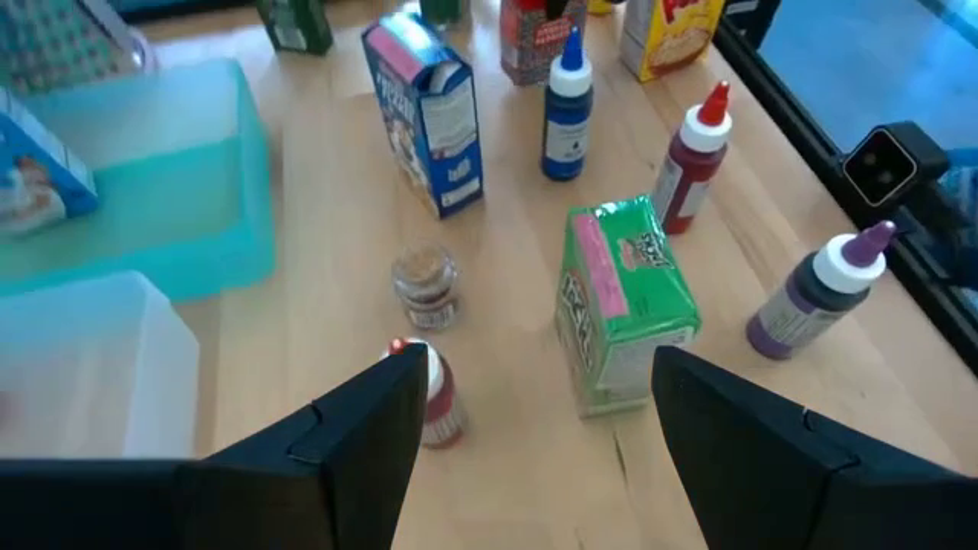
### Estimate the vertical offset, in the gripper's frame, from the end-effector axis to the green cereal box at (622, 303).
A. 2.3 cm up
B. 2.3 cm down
B

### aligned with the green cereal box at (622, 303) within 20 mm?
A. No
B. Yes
A

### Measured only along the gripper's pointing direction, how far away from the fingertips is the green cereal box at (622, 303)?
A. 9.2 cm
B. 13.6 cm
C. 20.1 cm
A

